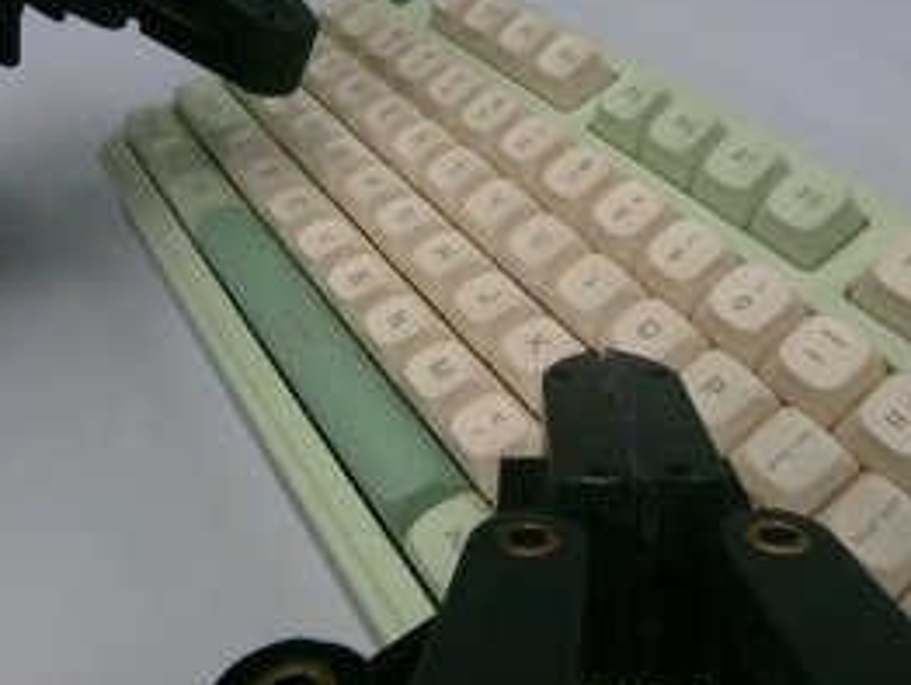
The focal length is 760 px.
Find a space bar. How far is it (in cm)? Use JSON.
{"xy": [401, 471], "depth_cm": 14.9}
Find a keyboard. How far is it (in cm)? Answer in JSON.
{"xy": [495, 206], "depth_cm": 18.7}
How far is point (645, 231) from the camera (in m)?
0.170
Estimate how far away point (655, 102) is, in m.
0.190
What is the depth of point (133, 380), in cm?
21.4
